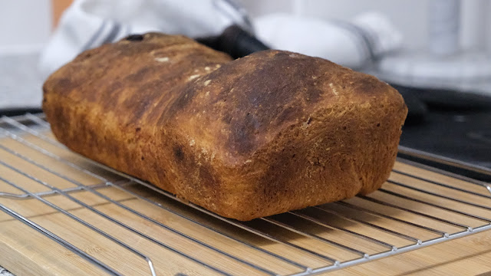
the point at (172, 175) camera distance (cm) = 60.5
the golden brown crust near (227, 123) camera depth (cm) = 56.7
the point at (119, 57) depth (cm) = 68.5
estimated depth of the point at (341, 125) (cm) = 57.8
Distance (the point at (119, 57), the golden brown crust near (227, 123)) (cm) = 14.8
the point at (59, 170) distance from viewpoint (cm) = 69.3
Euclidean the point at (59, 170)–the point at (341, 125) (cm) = 22.1
